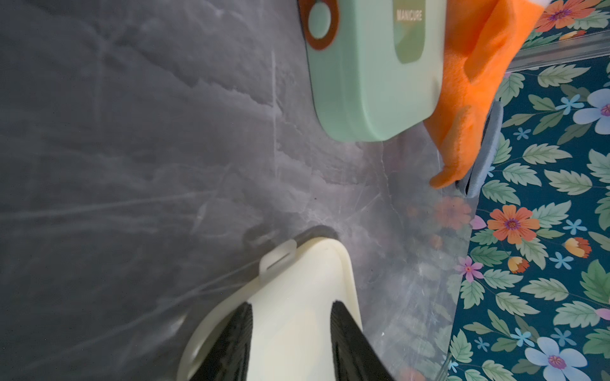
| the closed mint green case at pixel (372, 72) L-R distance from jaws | 3.4 centimetres to the right. |
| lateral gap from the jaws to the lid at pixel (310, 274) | 0.8 centimetres to the right. |
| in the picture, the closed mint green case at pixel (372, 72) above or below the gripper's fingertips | Above. |
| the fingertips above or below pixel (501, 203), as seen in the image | Below. |
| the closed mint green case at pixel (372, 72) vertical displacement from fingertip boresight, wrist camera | 9.0 centimetres up. |
